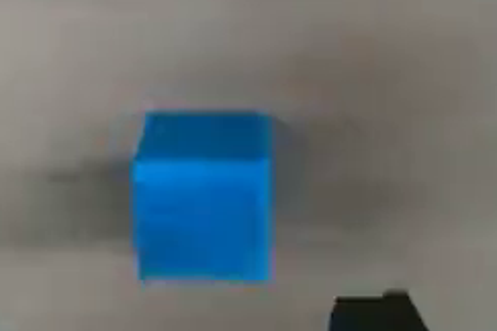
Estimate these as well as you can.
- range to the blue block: 7.9 inches
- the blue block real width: 1.4 inches
